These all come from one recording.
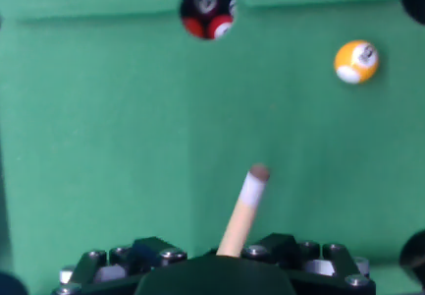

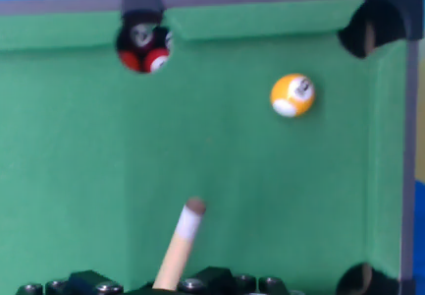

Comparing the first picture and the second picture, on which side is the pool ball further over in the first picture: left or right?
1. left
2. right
2
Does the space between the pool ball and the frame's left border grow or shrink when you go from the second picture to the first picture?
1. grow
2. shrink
1
